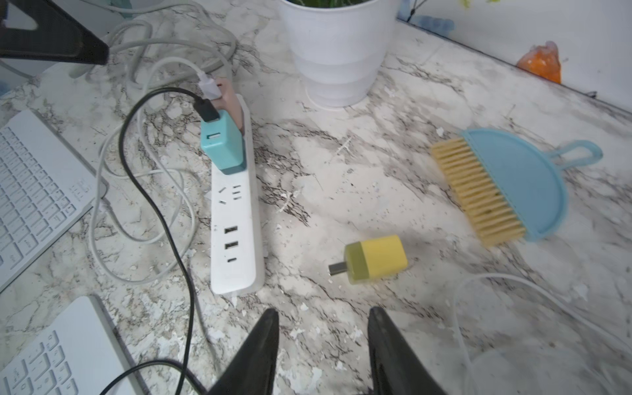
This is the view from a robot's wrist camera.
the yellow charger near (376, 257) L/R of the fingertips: right
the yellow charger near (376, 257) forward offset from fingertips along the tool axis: 0.07 m
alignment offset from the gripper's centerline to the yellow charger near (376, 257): 0.04 m right / 0.03 m down
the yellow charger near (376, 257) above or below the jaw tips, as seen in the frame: above
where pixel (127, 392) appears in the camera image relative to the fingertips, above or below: below
